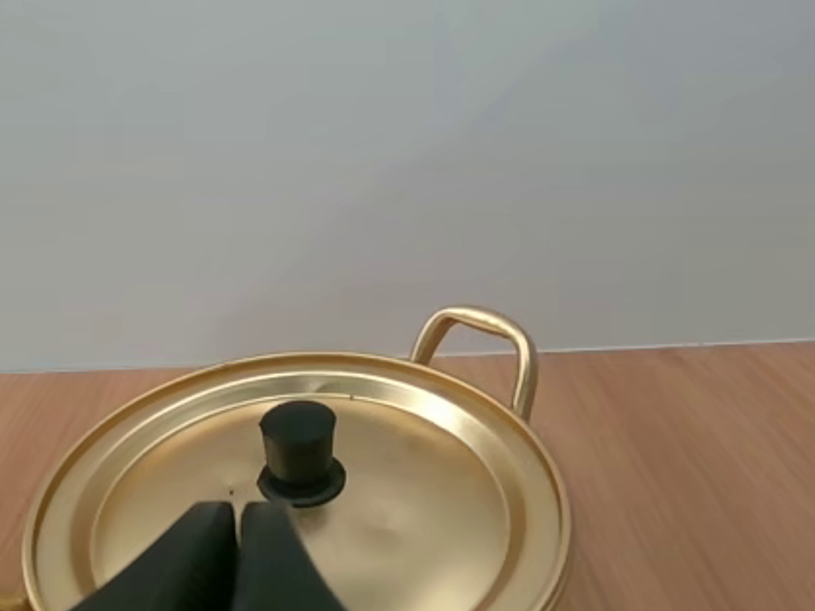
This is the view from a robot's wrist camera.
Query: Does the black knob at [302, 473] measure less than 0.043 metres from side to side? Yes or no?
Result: Yes.
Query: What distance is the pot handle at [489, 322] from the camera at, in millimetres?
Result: Depth: 284 millimetres.
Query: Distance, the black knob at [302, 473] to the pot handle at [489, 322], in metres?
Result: Around 0.10 metres, point to point.
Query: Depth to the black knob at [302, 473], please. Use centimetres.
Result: That's 22 centimetres.
